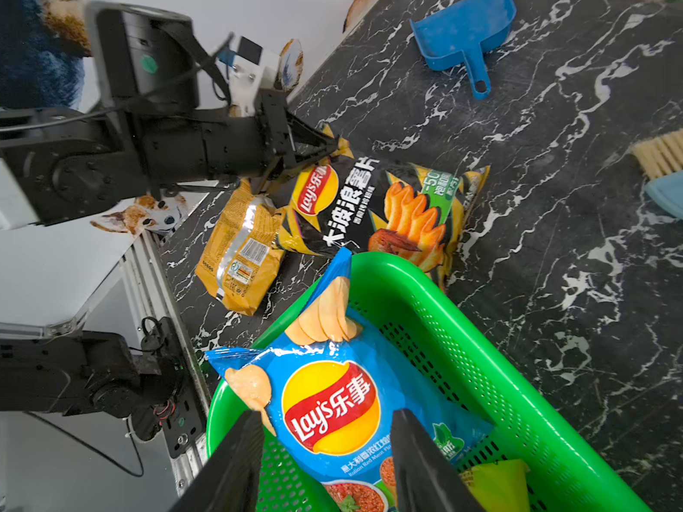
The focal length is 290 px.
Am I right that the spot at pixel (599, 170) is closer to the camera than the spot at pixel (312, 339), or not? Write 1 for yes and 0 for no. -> 0
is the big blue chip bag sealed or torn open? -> The blue chip bag looks sealed.
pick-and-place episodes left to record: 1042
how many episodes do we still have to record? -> 1042 episodes
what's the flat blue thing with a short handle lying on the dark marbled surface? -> a dustpan
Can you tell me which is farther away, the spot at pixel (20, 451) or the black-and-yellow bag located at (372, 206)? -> spot at pixel (20, 451)
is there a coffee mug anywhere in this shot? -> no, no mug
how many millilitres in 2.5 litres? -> 2500 ml
